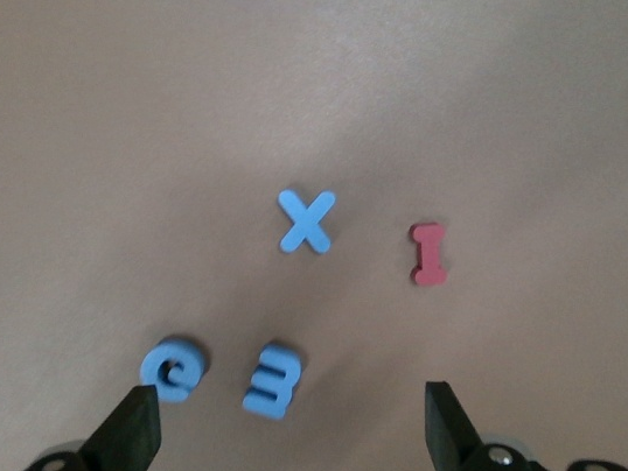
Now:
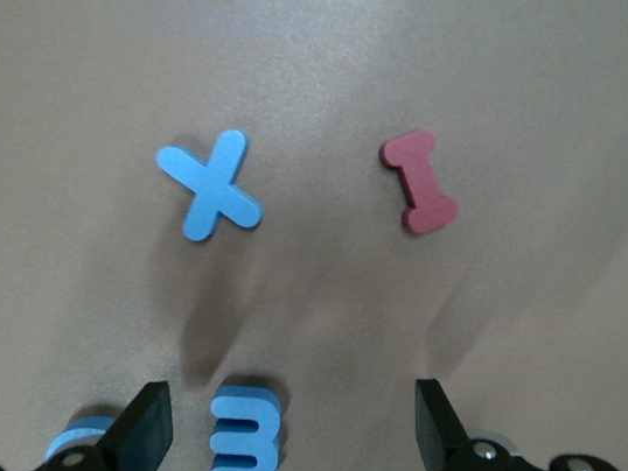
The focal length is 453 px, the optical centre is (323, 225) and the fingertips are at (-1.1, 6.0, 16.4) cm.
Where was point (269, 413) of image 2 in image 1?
[294, 369]
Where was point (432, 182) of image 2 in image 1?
[436, 256]
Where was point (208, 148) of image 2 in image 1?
[311, 199]
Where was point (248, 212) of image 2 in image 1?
[322, 243]
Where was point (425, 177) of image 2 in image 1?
[433, 252]
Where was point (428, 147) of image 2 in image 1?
[441, 235]
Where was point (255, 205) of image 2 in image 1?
[328, 241]
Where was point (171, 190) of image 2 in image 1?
[279, 217]
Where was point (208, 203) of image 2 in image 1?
[300, 231]
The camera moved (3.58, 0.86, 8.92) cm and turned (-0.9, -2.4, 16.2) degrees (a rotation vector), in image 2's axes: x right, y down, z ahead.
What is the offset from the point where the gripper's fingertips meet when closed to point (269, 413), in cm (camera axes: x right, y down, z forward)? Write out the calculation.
In image 1: (294, 369)
Lens distortion: small
Without the rotation = (294, 369) rotated by (0.9, 2.4, -16.2) degrees = (353, 361)
Parallax in x = 353 - 269 = 84 px
Pixels from centre = 353 - 323 = 30 px
Depth = (focal length * move right - pixels from centre * move ahead) / parallax = (453 * 3.58 - 30 * 8.92) / 84 = (1621.74 - 267.6) / 84 = 1354.14 / 84 = 16.1 cm
Right of the camera = (x - centre x) * depth / focal length = (269 - 323) * 16.1 / 453 = -1.9 cm
Down from the camera = (y - centre y) * depth / focal length = (413 - 225) * 16.1 / 453 = 6.7 cm
Offset = (right, down, depth) - fingertips = (-1.9, 6.7, 16.1) - (-1.1, 6.0, 16.4) = (-0.8, 0.7, -0.3) cm
Would the fingertips close on that exact spot? yes
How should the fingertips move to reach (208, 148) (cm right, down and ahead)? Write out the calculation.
In image 1: (311, 199)
Lens distortion: small
Without the rotation = (311, 199) rotated by (0.9, 2.4, -16.2) degrees = (322, 194)
Parallax in x = 322 - 208 = 114 px
Pixels from centre = 322 - 323 = -1 px
Depth = (focal length * move right - pixels from centre * move ahead) / parallax = (453 * 3.58 - (-1) * 8.92) / 114 = (1621.74 - (-8.92)) / 114 = 1630.66 / 114 = 14.3 cm
Right of the camera = (x - centre x) * depth / focal length = (208 - 323) * 14.3 / 453 = -3.6 cm
Down from the camera = (y - centre y) * depth / focal length = (148 - 225) * 14.3 / 453 = -2.4 cm
Offset = (right, down, depth) - fingertips = (-3.6, -2.4, 14.3) - (-1.1, 6.0, 16.4) = (-2.5, -8.4, -2.1) cm
Would the fingertips close on that exact spot? no
